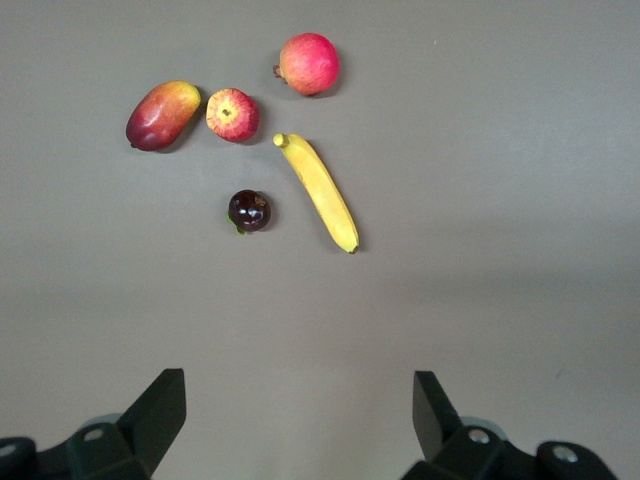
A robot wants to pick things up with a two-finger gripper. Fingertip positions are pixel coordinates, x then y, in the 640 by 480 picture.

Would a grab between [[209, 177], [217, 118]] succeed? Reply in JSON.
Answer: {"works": false, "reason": "finger_hits_object"}

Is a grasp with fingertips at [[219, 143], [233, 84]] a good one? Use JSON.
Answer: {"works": true}

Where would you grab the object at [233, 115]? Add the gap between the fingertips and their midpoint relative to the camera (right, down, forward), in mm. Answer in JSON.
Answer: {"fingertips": [[221, 145], [250, 88]], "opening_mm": 88, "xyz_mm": [-122, -176, 539]}

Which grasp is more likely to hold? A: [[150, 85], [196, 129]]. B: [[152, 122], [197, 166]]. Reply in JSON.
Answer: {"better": "A", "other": "finger_hits_object"}

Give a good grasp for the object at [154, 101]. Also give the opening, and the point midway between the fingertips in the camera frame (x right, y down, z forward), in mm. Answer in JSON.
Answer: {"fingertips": [[145, 92], [189, 137]], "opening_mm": 89, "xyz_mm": [-223, -186, 554]}

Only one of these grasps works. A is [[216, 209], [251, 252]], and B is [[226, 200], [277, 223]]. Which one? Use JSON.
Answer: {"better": "B", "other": "slips"}

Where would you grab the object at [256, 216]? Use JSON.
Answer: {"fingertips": [[244, 183], [260, 236]]}

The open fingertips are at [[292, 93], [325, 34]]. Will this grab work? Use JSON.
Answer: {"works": true}

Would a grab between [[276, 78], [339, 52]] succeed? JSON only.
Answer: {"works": true}

